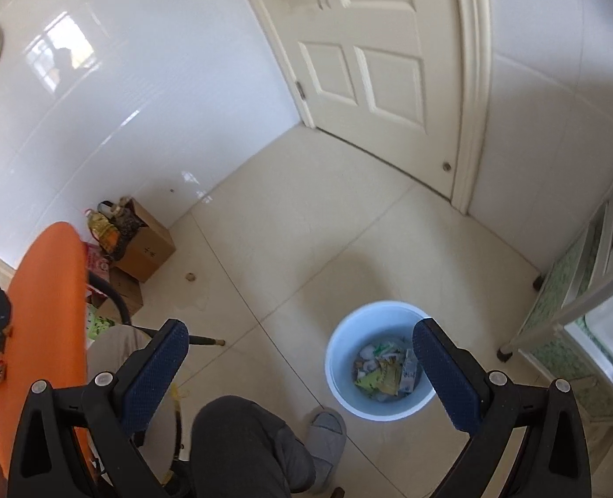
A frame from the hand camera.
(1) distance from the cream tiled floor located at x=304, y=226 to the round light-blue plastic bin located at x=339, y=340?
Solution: Estimated: 539 millimetres.
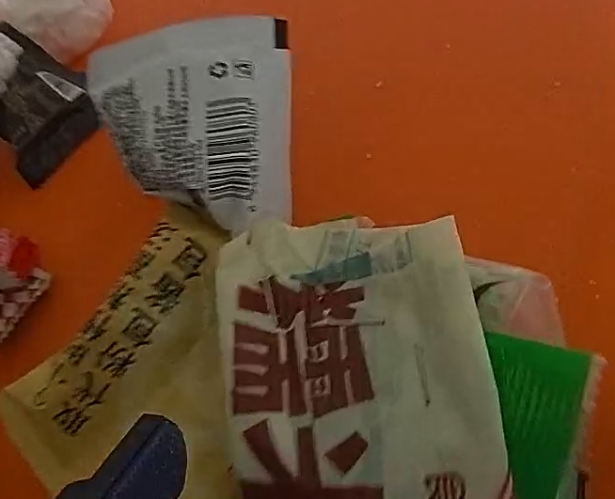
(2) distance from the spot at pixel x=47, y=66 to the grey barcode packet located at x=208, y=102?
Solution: Estimated: 118 millimetres.
